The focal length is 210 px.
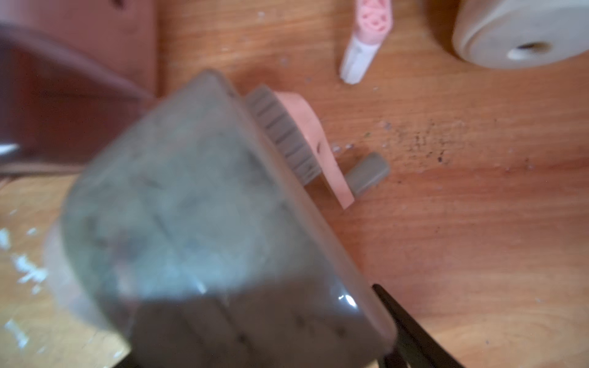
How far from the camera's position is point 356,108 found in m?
0.100

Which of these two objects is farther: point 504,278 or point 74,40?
point 504,278

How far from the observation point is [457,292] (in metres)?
0.105

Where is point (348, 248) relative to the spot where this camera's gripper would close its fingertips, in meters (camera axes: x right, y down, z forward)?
(0.030, -0.018, 0.008)

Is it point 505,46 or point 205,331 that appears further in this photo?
point 505,46

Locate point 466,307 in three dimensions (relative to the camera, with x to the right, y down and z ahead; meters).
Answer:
(0.091, 0.061, 0.105)

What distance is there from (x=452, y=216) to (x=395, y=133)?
0.159ft

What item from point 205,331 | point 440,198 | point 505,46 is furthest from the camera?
point 440,198

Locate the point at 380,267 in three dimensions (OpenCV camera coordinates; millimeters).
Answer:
(47, 41, 104)

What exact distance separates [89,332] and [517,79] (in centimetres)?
24.7

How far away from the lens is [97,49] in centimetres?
6.6

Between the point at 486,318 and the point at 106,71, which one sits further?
the point at 486,318

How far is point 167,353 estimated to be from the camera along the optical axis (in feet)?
0.187

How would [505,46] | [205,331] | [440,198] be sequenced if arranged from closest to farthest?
1. [205,331]
2. [505,46]
3. [440,198]

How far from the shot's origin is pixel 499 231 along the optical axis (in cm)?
10.3

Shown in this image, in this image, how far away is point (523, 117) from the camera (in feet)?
0.330

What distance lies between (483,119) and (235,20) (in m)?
0.128

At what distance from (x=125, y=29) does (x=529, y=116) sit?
18.1 cm

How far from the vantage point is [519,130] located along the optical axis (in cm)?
10.1

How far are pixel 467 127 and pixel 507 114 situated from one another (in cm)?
2.0

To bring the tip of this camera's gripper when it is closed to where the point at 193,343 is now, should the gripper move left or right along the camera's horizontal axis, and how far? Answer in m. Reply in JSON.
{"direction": "left", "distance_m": 0.027}

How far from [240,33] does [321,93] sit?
0.047 metres

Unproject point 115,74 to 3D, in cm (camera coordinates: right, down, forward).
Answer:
(-6.1, -3.5, 7.2)

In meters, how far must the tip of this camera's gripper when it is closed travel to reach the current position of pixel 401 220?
0.065

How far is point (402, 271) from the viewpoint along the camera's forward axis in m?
0.104

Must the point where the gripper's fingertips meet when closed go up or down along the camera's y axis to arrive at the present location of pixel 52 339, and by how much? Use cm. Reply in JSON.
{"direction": "down", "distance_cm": 2.8}

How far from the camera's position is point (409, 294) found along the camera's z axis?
0.105 metres
